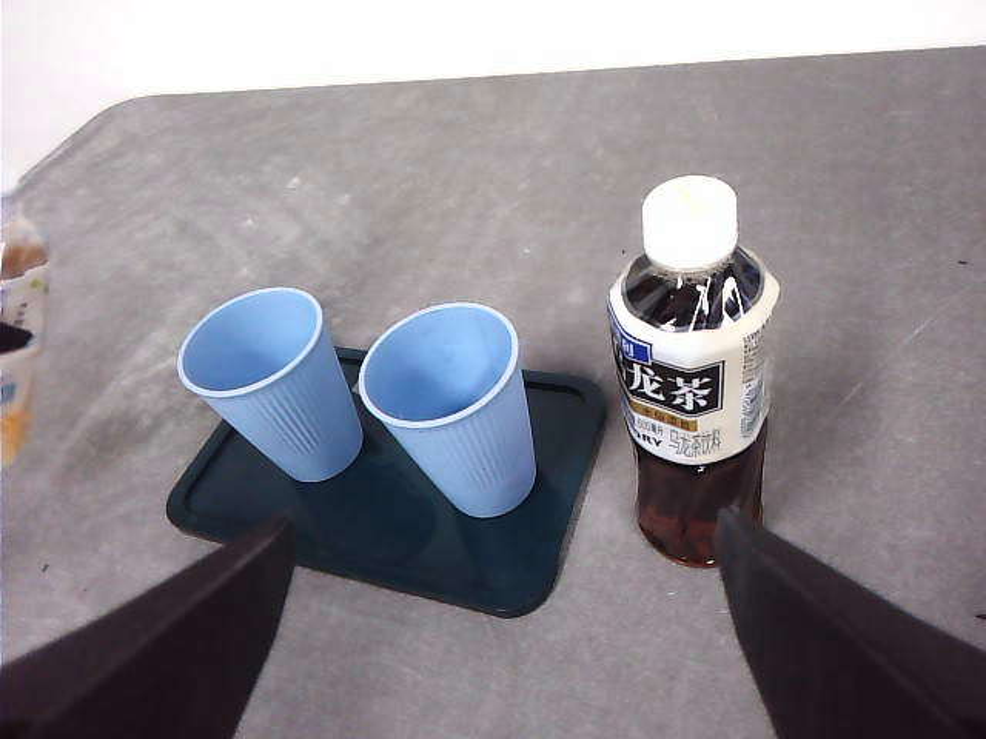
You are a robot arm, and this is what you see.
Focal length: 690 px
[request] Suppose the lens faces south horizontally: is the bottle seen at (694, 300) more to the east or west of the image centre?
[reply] west
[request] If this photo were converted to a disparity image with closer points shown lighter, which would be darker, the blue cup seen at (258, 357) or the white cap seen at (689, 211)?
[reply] the blue cup
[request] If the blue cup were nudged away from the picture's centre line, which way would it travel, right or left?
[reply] left
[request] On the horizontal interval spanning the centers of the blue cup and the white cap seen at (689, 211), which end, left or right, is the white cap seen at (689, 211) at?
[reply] right
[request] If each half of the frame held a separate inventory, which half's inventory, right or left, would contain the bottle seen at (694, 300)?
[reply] right
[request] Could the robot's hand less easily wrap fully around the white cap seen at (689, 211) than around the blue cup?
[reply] no
